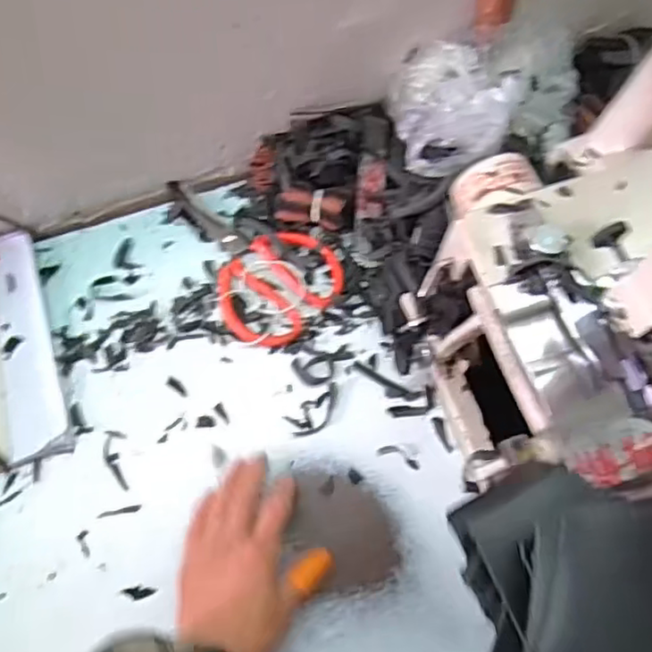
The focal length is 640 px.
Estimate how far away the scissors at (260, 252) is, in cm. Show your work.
Edge pixels: (173, 210), (344, 281)
Real span across the view: about 17.6 cm
Apparent span = sqrt((344 - 173)^2 + (281 - 210)^2) = 185 px
Distance = focal length * real span / apparent span = 640 * 17.6 / 185 = 60.9 cm
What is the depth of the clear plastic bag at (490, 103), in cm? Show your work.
Edge pixels: (390, 116), (578, 77)
Real span across the view: about 17.0 cm
Apparent span = sqrt((578 - 390)^2 + (116 - 77)^2) = 192 px
Distance = focal length * real span / apparent span = 640 * 17.0 / 192 = 56.7 cm
